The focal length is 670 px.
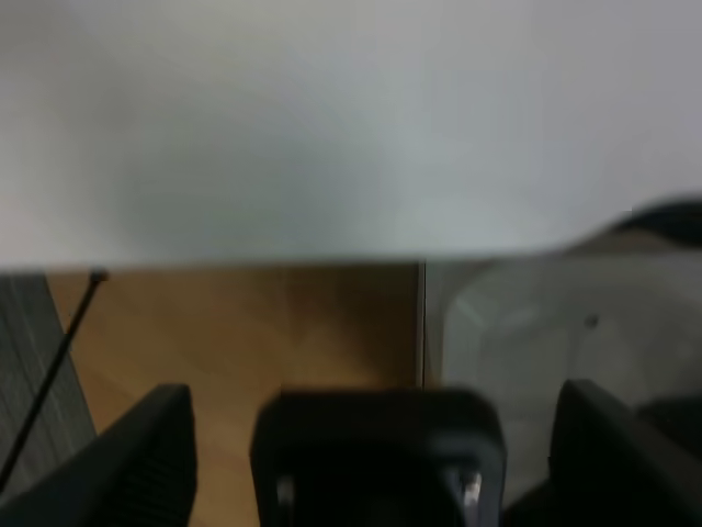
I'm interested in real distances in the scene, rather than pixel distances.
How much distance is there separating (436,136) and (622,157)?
0.167 feet

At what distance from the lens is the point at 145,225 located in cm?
19.3

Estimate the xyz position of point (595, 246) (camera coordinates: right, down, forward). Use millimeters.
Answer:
(94, -5, 259)

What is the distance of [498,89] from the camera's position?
17.3 cm

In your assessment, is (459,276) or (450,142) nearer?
(450,142)

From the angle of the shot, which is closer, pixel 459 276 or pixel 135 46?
pixel 135 46

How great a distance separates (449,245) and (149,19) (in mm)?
100

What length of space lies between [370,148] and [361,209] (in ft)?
0.059

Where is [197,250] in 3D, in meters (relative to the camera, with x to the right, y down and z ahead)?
(-0.045, -0.003, 0.197)

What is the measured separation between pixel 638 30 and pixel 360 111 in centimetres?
7.1

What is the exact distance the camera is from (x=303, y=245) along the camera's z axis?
196 mm

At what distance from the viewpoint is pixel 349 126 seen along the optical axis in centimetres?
17.8

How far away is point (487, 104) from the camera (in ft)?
0.574

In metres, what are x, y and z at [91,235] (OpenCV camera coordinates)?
(-0.075, -0.007, 0.195)

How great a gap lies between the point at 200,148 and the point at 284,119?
0.025 m

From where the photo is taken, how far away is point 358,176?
18.5 cm

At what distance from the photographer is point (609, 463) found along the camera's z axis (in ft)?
0.320

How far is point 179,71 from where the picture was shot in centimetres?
17.2

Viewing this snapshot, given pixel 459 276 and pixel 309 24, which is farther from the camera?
pixel 459 276

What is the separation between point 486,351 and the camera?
11.48 inches

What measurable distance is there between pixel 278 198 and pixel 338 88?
3.5cm
